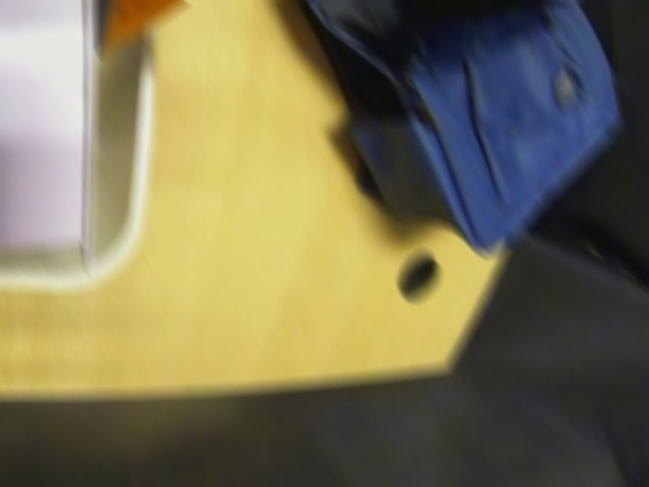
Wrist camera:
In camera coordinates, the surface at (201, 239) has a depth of 39.4cm.
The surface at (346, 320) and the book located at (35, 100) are 43.6cm apart.
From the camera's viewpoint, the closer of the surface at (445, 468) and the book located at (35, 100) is the book located at (35, 100).
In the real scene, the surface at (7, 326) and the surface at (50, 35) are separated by 33.0cm, point to point.
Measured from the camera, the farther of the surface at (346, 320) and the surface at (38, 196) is the surface at (346, 320).
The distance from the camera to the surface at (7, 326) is 33.9cm.
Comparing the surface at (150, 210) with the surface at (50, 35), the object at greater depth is the surface at (150, 210).
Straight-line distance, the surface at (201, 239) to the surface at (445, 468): 30.7cm.
